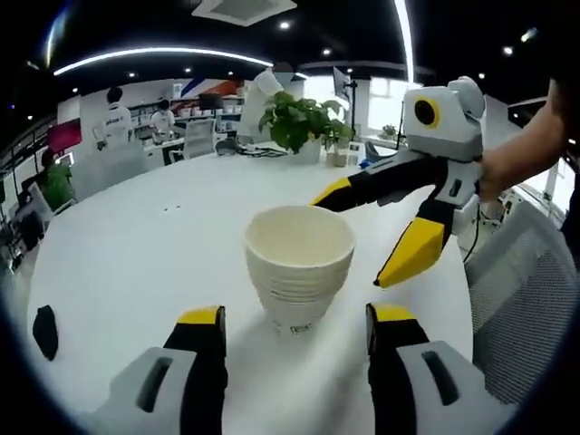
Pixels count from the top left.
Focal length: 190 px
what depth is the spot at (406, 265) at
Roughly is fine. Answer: The camera is 4 inches from the spot at (406, 265).
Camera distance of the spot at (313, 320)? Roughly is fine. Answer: Maybe 5 inches.
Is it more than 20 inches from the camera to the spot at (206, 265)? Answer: no
